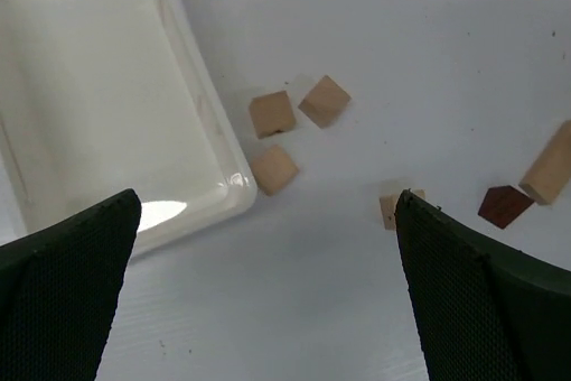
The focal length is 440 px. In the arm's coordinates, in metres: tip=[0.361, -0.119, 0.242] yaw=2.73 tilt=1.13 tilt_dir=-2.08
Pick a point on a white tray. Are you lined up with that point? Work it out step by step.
White tray: at (86, 72)
Spot straight below the gripper: (225, 230)
Gap right in the image ≈ -0.120 m
Gap up in the image ≈ 0.129 m
Image right, in the arm's axes = (cos(yaw), sin(yaw)) = (cos(2.73), sin(2.73)) = (-0.916, 0.400)
Image up, in the arm's axes = (-sin(yaw), cos(yaw)) = (-0.400, -0.916)
Move = gap right × image right + gap up × image up = -0.120 × (-0.916, 0.400) + 0.129 × (-0.400, -0.916) = (0.058, -0.166) m
Target = tip + move = (0.361, -0.119) + (0.058, -0.166) = (0.419, -0.285) m
Length of the move = √(0.058² + (-0.166)²) = 0.176 m
Lined up (within 0.02 m)? 0.176 ≥ 0.02, so no
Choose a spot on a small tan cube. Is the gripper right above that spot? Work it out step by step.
Small tan cube: at (325, 102)
Spot straight below the gripper: (225, 230)
Gap right in the image ≈ 0.077 m
Gap up in the image ≈ 0.106 m
Image right, in the arm's axes = (cos(yaw), sin(yaw)) = (cos(2.73), sin(2.73)) = (-0.916, 0.400)
Image up, in the arm's axes = (-sin(yaw), cos(yaw)) = (-0.400, -0.916)
Move = gap right × image right + gap up × image up = 0.077 × (-0.916, 0.400) + 0.106 × (-0.400, -0.916) = (-0.113, -0.066) m
Target = tip + move = (0.361, -0.119) + (-0.113, -0.066) = (0.248, -0.185) m
Length of the move = √((-0.113)² + (-0.066)²) = 0.131 m
Lined up (within 0.02 m)? 0.131 ≥ 0.02, so no
